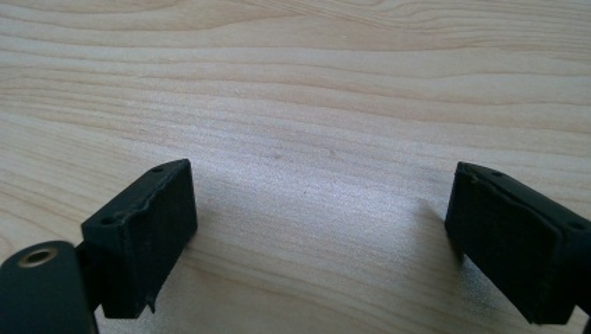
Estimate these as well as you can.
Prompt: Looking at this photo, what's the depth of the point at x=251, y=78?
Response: 12.7 cm.

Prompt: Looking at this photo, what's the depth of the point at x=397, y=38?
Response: 13.8 cm.

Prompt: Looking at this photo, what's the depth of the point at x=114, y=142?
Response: 11.3 cm.

